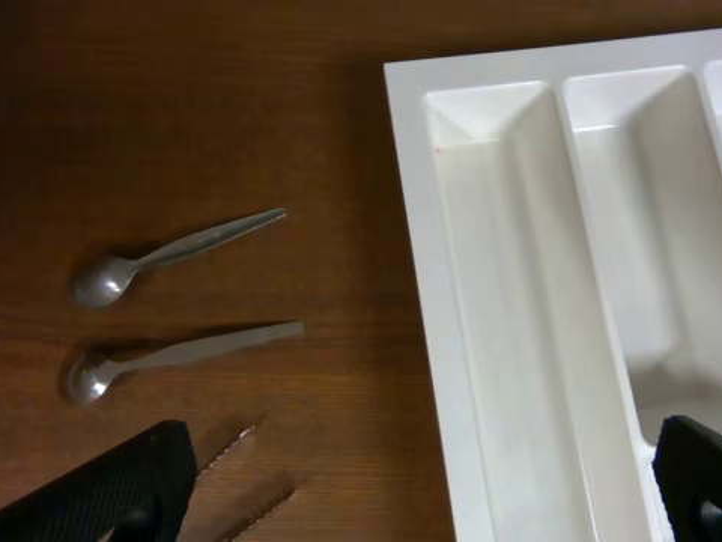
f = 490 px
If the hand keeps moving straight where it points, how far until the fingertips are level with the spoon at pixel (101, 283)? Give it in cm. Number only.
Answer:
17.1
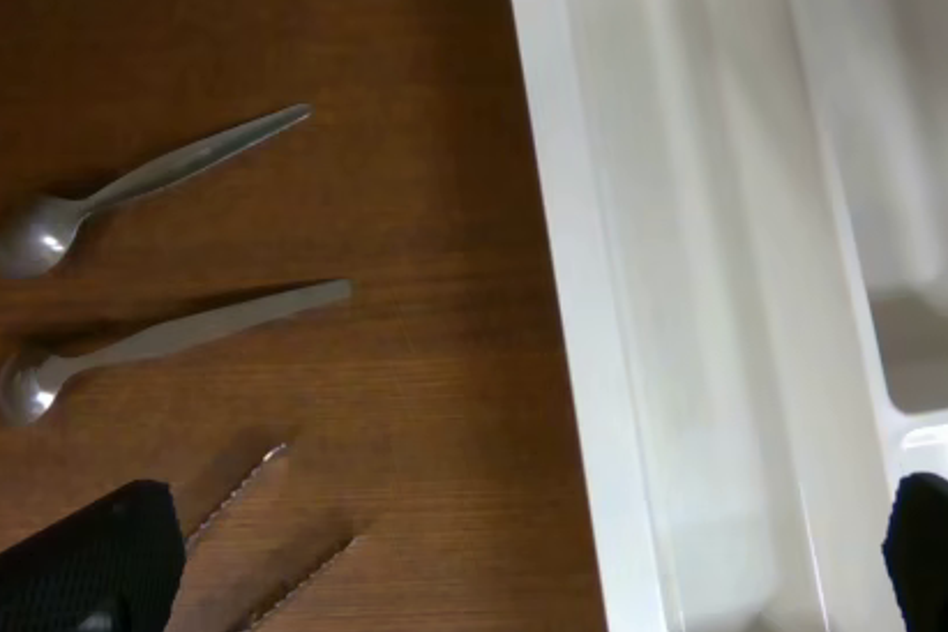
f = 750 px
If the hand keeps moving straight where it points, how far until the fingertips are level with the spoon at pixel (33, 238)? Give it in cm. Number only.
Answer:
17.2
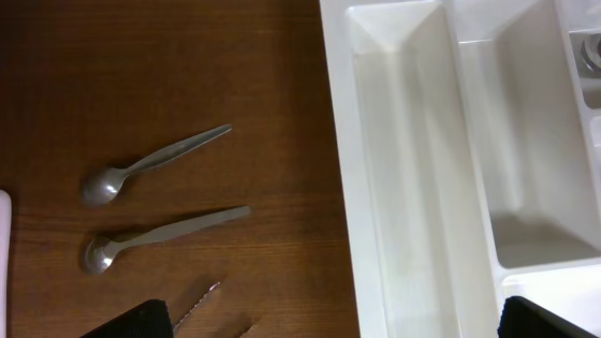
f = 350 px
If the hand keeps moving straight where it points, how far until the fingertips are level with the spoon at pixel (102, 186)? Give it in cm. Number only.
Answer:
17.3
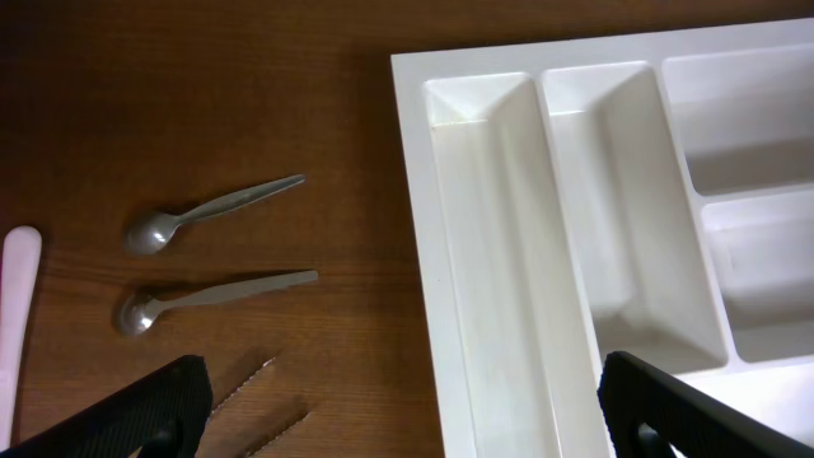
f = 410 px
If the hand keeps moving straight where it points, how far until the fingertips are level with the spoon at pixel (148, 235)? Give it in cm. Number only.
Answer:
17.5
